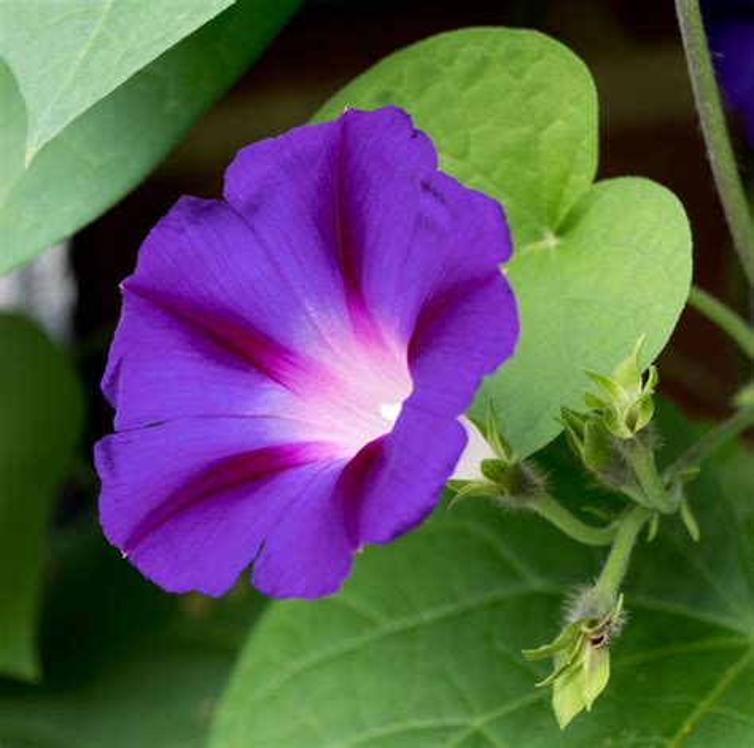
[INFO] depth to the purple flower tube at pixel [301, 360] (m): 0.269
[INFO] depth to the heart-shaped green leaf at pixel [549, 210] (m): 0.290
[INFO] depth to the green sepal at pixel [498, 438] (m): 0.259
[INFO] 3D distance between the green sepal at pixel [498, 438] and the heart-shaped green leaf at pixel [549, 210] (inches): 1.8
